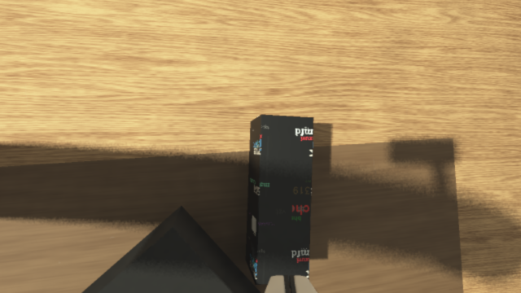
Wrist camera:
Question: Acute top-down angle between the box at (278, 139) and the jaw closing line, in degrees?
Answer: 88°

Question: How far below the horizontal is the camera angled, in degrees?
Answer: 79°

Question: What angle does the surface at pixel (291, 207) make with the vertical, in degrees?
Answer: 90°

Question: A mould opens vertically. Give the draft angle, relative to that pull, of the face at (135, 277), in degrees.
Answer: 90°

